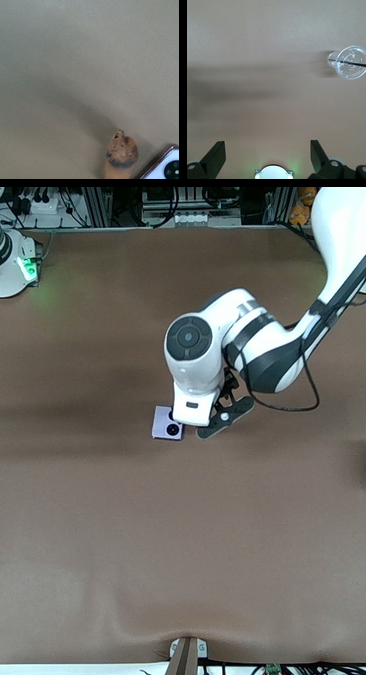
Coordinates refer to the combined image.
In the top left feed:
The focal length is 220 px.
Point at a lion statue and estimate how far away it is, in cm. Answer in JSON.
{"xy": [120, 170], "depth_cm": 22.4}
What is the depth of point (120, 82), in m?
0.27
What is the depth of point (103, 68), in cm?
26.7
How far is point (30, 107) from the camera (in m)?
0.29
